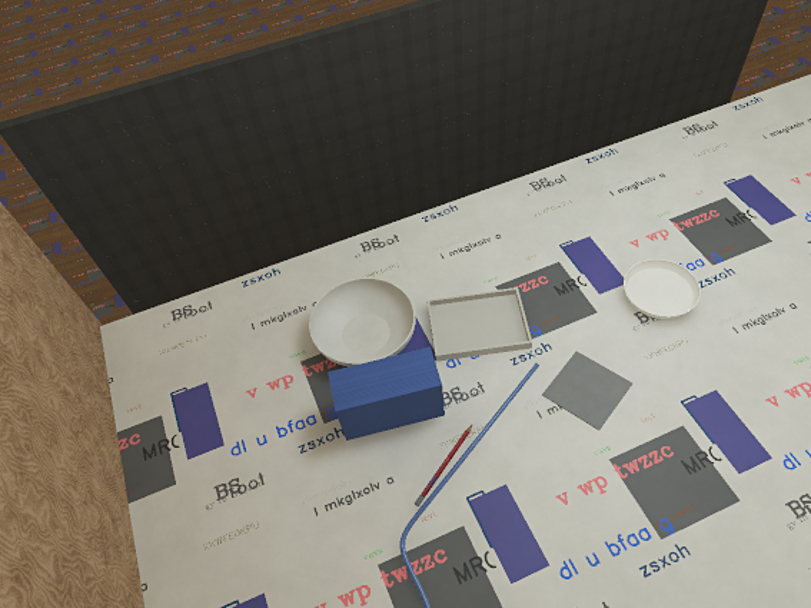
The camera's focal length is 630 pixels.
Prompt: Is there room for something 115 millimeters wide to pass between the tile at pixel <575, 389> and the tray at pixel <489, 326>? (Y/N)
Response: N.

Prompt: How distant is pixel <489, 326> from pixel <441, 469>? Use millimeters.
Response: 244 millimeters.

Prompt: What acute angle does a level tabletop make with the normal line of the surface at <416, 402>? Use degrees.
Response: 0°.

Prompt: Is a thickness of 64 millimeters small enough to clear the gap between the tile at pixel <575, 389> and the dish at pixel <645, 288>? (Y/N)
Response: Y.

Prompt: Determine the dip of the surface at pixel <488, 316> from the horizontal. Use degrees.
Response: 0°.

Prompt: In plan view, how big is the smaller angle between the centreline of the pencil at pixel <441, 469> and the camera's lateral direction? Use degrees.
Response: 55°.

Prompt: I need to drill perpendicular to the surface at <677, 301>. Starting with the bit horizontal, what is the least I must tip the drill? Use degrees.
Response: 90°.

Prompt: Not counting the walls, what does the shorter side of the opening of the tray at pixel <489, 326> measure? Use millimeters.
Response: 99 millimeters.

